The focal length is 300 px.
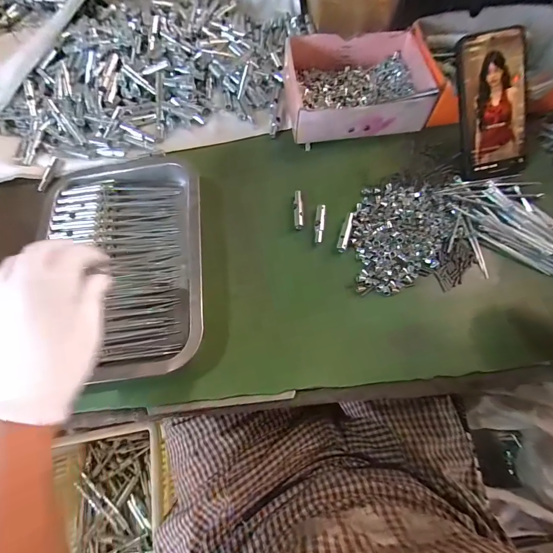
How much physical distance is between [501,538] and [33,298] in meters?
0.517

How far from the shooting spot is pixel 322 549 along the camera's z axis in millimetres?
218

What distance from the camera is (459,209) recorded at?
1.183 ft

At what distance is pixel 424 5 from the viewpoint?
46.3 centimetres

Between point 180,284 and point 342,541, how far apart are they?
0.276 meters

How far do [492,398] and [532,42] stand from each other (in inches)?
22.39

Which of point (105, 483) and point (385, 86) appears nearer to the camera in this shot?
point (385, 86)

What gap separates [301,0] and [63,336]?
610 mm

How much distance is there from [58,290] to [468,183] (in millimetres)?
440

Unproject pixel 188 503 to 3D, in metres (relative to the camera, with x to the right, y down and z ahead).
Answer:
(-0.116, 0.298, 0.398)

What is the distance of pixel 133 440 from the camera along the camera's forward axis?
78.4cm

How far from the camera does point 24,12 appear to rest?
0.531 meters

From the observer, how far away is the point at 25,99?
42.1cm

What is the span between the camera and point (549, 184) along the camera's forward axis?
1.211 feet

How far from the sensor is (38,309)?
0.211 metres

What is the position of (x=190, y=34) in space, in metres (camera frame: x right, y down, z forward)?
(-0.125, -0.353, 0.441)

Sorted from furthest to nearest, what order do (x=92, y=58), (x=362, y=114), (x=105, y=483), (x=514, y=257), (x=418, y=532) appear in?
(x=105, y=483) > (x=92, y=58) > (x=362, y=114) > (x=514, y=257) > (x=418, y=532)

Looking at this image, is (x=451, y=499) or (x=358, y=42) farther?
(x=358, y=42)

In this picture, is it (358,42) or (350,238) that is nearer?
(350,238)

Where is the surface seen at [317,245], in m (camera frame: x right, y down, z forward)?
(0.049, -0.037, 0.364)

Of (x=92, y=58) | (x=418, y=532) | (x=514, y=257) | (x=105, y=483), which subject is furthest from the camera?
(x=105, y=483)

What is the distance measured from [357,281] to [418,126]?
0.779 ft

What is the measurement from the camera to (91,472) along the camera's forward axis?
2.446 ft
